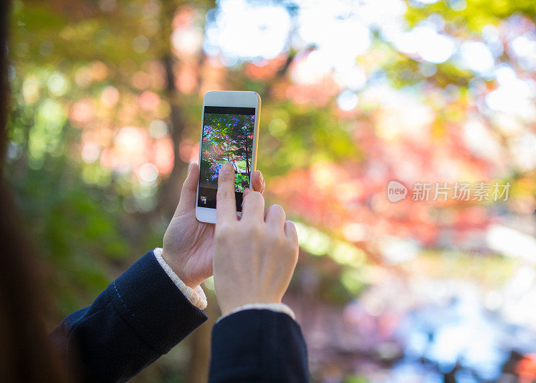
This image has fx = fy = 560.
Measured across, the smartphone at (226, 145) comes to 5.6 cm.
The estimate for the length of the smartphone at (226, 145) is 13.2 cm.
